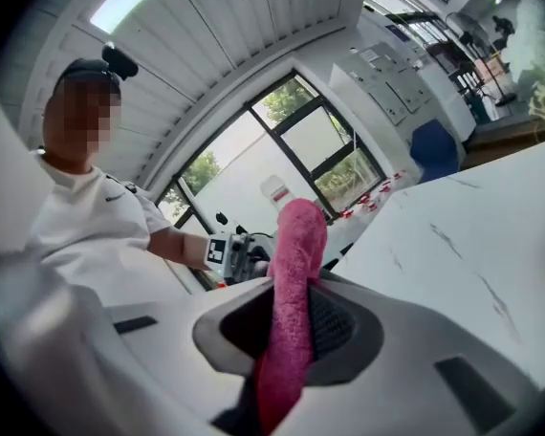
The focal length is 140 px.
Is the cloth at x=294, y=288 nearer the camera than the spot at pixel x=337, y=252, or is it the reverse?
The cloth at x=294, y=288
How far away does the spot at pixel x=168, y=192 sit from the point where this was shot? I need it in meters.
2.39 meters
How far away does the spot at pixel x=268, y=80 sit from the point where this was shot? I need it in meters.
1.60 meters
